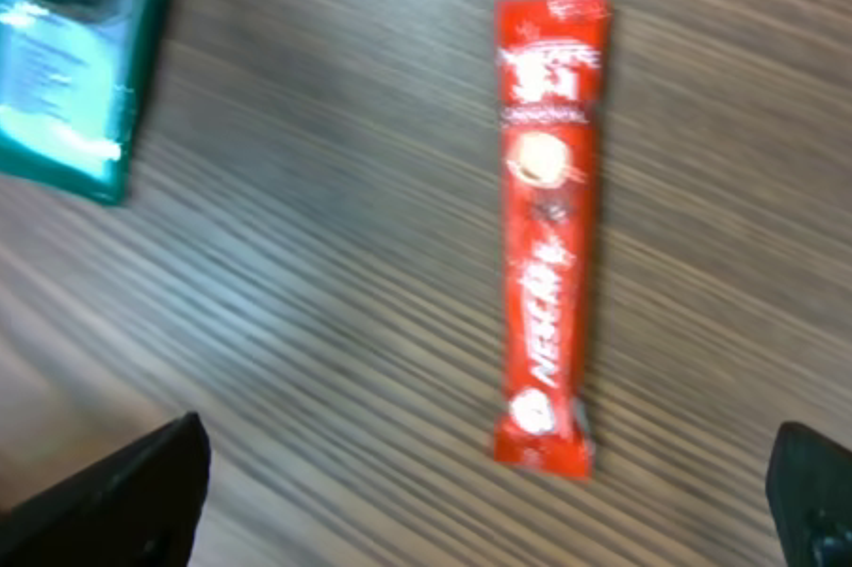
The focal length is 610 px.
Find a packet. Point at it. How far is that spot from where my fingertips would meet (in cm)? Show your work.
Where the fingertips would meet: pixel (486, 451), depth: about 9.5 cm
Packet: pixel (551, 27), depth: about 18.5 cm
Ahead = object depth - fingertip depth = 18.5 - 9.5 = 9.0 cm
Right of the fingertips: about 1.9 cm
Down from the fingertips: about -9.5 cm
Distance = sqrt(ahead^2 + right^2 + down^2) = sqrt(9.0^2 + 1.9^2 + (-9.5)^2) = 13.2 cm
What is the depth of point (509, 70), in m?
0.191
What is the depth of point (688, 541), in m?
0.203
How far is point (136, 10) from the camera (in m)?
0.235
